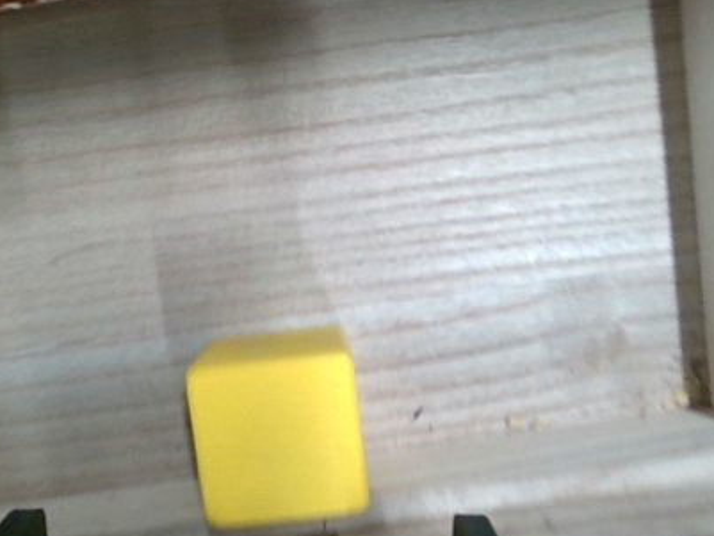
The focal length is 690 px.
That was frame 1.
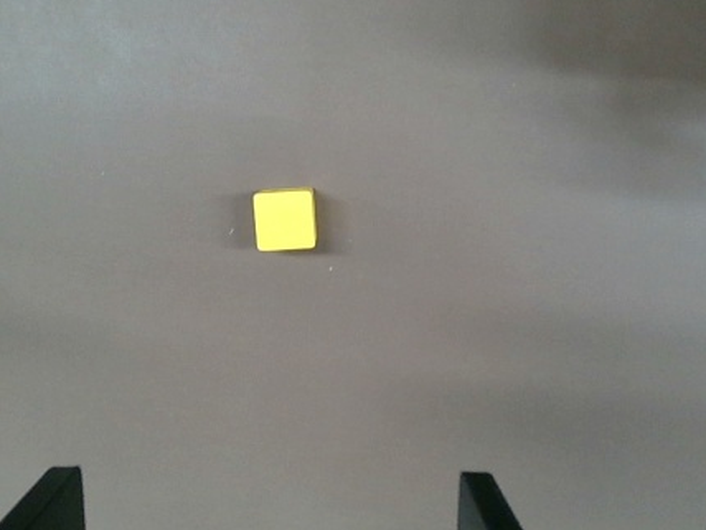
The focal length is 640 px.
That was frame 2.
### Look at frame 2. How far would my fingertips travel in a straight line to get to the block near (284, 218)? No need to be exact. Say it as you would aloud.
thirty-nine centimetres

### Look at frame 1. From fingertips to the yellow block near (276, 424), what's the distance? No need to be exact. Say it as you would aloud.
four centimetres

